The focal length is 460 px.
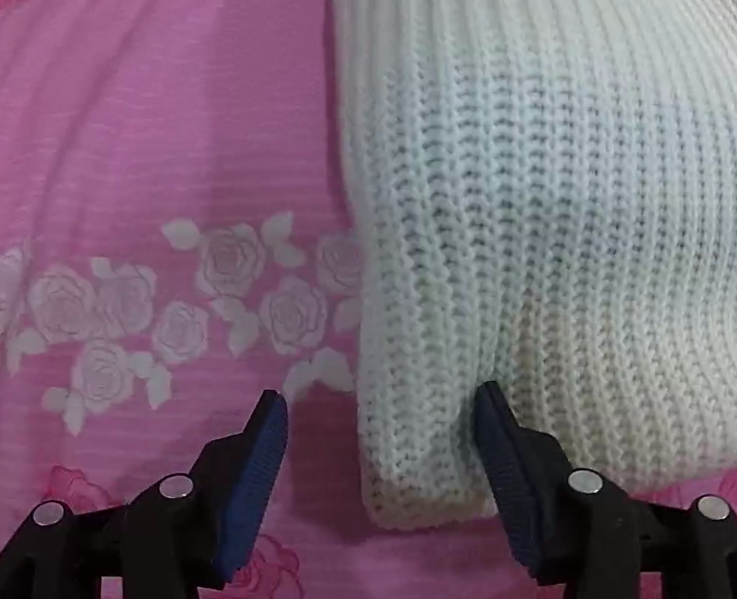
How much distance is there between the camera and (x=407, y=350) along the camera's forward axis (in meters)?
0.113

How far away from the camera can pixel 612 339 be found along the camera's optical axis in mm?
112

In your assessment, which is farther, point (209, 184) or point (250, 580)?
point (209, 184)

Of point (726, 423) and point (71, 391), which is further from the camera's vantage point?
point (71, 391)

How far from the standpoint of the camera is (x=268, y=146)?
6.50 inches

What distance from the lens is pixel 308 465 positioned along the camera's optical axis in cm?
13.8

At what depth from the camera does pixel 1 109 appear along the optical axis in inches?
6.47

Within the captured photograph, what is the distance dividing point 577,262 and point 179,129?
15.3 cm

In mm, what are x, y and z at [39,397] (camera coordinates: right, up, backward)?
(-120, -37, -133)

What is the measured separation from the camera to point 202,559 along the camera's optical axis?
62 mm

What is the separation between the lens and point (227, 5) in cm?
18.6

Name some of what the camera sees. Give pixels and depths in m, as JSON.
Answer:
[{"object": "pink rose-print bedsheet", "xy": [81, 152], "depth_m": 0.158}, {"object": "cream ribbed sweater", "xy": [587, 212], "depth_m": 0.106}]

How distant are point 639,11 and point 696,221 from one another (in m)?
0.073

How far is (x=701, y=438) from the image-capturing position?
0.103 m

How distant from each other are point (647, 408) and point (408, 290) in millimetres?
75

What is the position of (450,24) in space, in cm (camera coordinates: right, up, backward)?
(2.2, 7.4, -10.6)

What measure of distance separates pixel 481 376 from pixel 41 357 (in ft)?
0.496

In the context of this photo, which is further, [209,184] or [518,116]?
[209,184]
